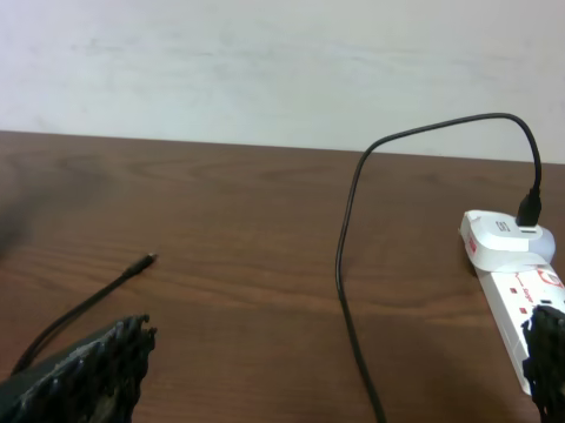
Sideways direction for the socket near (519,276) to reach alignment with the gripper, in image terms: left.
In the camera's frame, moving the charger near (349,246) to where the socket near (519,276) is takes 14.3 cm right, 2.0 cm down and 7.2 cm back.
